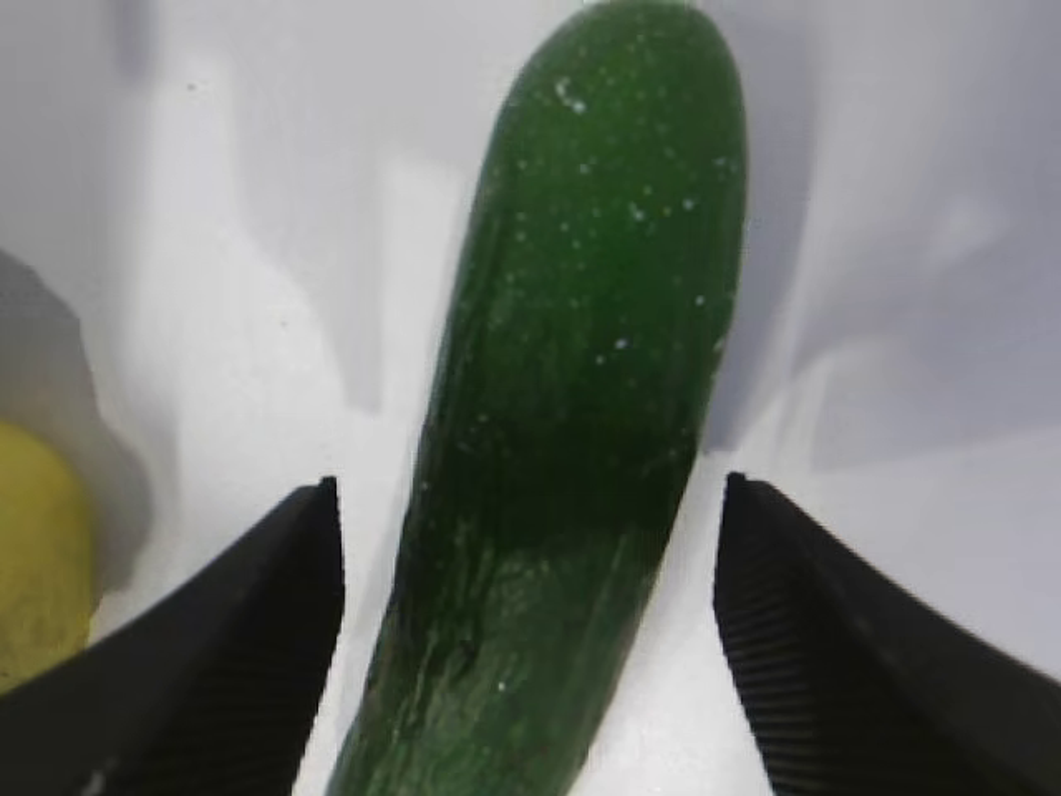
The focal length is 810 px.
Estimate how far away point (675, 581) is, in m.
0.152
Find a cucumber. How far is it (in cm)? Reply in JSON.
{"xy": [591, 305], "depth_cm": 10.0}
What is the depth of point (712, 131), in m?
0.103
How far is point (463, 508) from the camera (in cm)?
10.9
